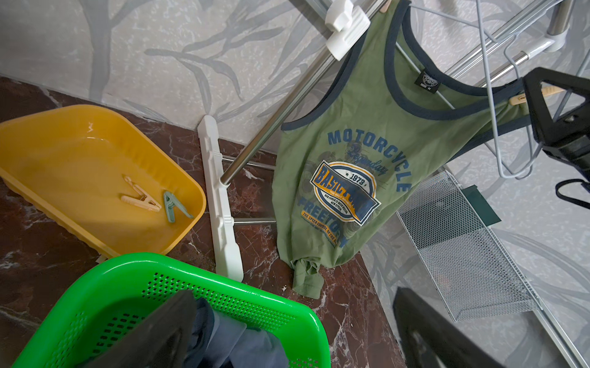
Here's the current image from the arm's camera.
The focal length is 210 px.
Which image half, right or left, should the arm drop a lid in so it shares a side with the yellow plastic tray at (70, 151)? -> Left.
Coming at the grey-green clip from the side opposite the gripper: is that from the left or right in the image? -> Left.
